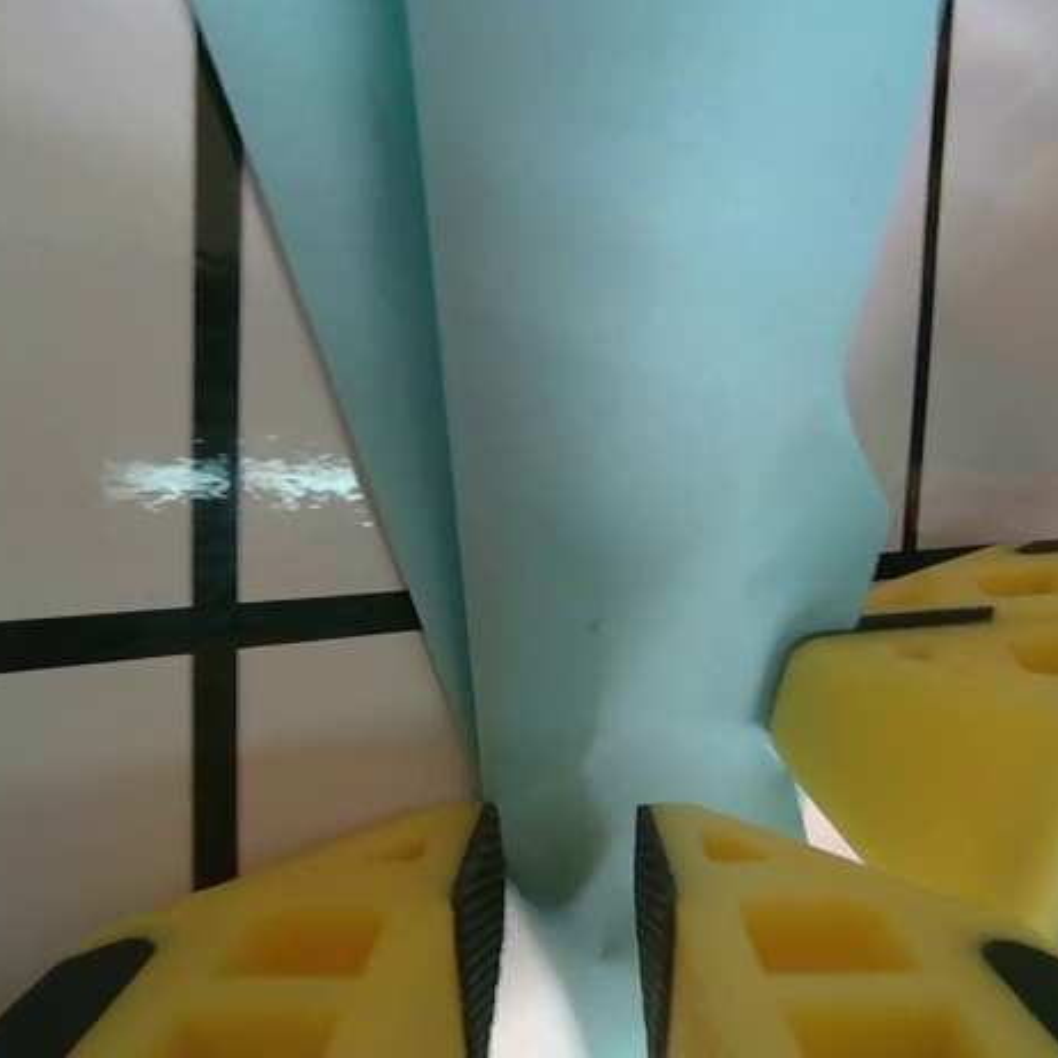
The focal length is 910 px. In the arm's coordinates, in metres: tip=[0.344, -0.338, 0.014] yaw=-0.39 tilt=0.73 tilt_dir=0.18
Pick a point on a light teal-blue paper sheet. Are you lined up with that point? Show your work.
Light teal-blue paper sheet: at (589, 188)
Where the gripper would land if lowered vertically: (540, 828)
Gap right in the picture ≈ 0.004 m
Gap up in the picture ≈ 0.067 m
Picture right, in the arm's axes = (cos(yaw), sin(yaw)) = (cos(-0.39), sin(-0.39)) = (0.925, -0.380)
Picture up, in the arm's axes = (-sin(yaw), cos(yaw)) = (0.380, 0.925)
Move = gap right × picture right + gap up × picture up = 0.004 × (0.925, -0.380) + 0.067 × (0.380, 0.925) = (0.029, 0.060) m
Goal = tip + move = (0.344, -0.338) + (0.029, 0.060) = (0.373, -0.278) m
Distance to move = √(0.029² + 0.060²) = 0.067 m
Lined up (within 0.02 m)? 0.067 ≥ 0.02, so no
